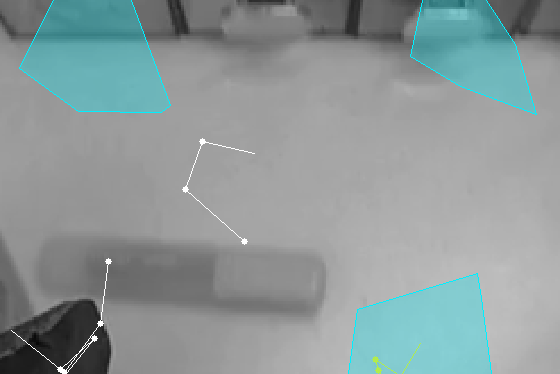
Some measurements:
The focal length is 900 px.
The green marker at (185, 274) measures 2.7 cm across.
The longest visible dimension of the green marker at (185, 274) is 12.4 cm.
